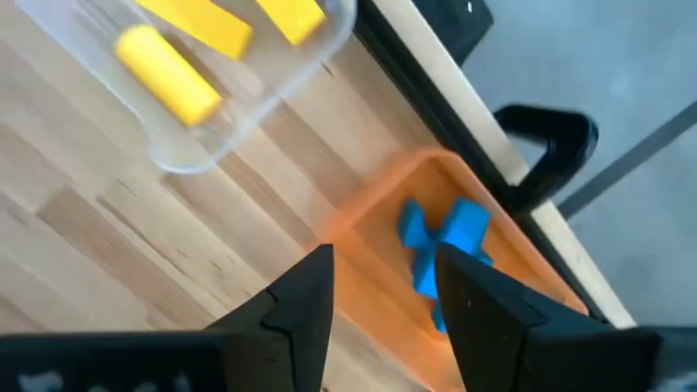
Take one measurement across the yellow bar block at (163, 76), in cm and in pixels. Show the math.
True span ≈ 2.9 cm
Endpoints: (150, 90), (182, 58)
Span in the image = √((182 - 150)² + (90 - 58)²) = 45 px
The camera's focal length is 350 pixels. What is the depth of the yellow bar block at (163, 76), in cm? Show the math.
Distance from the camera = focal length × true span / span in the image = 350 × 2.9 / 45 = 22.6 cm
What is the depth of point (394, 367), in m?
0.34
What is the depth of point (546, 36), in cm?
105.8
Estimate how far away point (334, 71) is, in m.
0.26
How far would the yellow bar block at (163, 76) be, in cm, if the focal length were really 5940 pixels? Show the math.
Distance from the camera = focal length × true span / span in the image = 5940 × 2.9 / 45 = 382.8 cm
